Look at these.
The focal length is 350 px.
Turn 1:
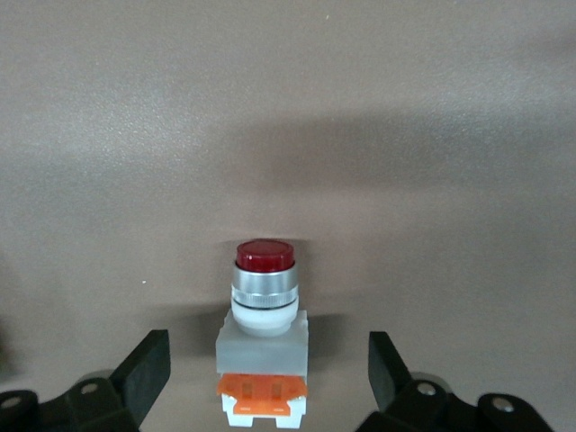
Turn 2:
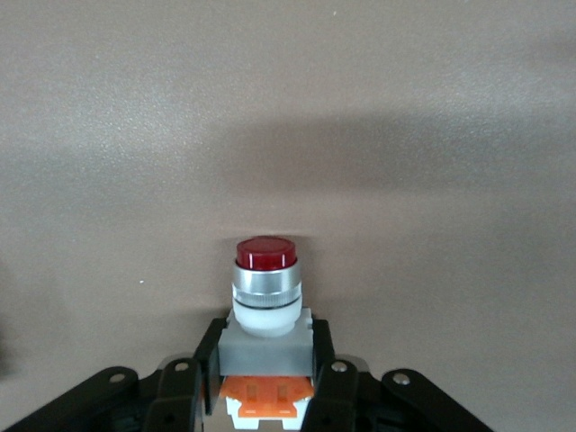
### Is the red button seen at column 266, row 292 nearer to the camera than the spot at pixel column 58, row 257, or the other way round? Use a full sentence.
Between the spot at pixel column 58, row 257 and the red button seen at column 266, row 292, the lens is nearest to the red button seen at column 266, row 292.

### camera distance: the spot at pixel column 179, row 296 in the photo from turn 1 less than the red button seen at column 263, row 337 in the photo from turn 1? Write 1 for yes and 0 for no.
0

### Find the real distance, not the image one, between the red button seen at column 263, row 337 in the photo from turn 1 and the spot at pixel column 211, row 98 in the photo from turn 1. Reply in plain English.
Straight-line distance, the red button seen at column 263, row 337 in the photo from turn 1 to the spot at pixel column 211, row 98 in the photo from turn 1: 10.0 centimetres.

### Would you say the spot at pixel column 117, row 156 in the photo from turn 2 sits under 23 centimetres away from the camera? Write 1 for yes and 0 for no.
1

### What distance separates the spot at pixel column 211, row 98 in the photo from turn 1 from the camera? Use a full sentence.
Seen from the camera, the spot at pixel column 211, row 98 in the photo from turn 1 lies at a depth of 14.4 centimetres.

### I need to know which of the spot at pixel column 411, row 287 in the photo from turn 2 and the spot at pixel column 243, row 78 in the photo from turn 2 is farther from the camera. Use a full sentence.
Of the spot at pixel column 411, row 287 in the photo from turn 2 and the spot at pixel column 243, row 78 in the photo from turn 2, the camera is farther from the spot at pixel column 411, row 287 in the photo from turn 2.

